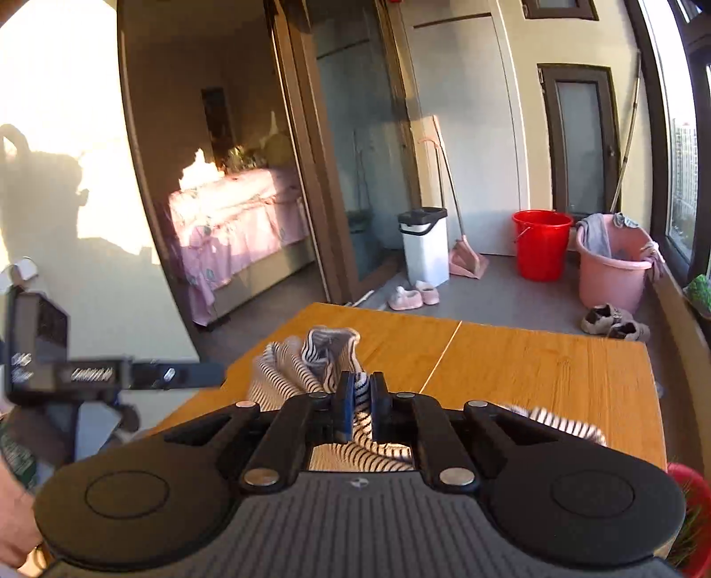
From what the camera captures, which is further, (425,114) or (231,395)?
(425,114)

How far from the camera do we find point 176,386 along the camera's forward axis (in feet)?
0.590

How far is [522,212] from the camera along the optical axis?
1.593m

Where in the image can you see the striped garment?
(311, 356)

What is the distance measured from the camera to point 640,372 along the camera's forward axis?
26.9 cm

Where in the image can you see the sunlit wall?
(67,187)

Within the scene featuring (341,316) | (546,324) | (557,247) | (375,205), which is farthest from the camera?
(375,205)

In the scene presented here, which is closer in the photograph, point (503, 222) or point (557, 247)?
point (557, 247)

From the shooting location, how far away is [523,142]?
58.80 inches

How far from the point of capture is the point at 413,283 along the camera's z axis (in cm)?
168.7

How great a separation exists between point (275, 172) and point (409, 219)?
0.748 meters

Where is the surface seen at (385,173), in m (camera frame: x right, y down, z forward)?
(0.153, -0.776, 1.879)

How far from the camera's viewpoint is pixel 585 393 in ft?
0.902

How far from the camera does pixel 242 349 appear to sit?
4.513 feet

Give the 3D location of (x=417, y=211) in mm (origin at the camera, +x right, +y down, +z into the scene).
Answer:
(290, -463, 1618)

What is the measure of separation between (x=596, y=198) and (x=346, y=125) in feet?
5.014

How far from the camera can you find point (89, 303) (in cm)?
55.8

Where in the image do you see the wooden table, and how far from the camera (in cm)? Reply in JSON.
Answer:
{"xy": [533, 369], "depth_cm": 32.8}

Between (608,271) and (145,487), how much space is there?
56.58 inches

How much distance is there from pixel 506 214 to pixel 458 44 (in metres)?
1.039
